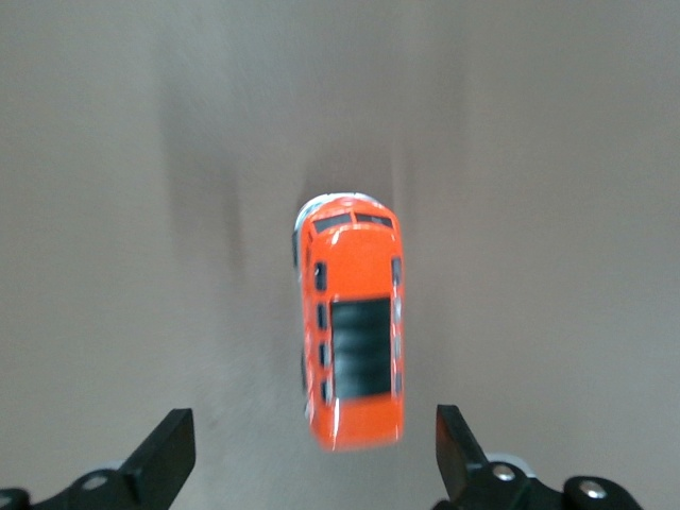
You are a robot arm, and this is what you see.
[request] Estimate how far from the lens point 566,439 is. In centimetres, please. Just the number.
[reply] 27.9
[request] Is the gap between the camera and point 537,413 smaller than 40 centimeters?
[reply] Yes.
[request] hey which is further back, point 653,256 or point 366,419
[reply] point 653,256
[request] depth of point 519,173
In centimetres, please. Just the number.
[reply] 24.0
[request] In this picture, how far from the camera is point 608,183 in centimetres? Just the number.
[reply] 25.0
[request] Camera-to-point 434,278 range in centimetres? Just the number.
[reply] 24.3
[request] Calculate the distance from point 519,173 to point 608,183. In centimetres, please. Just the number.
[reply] 6.1
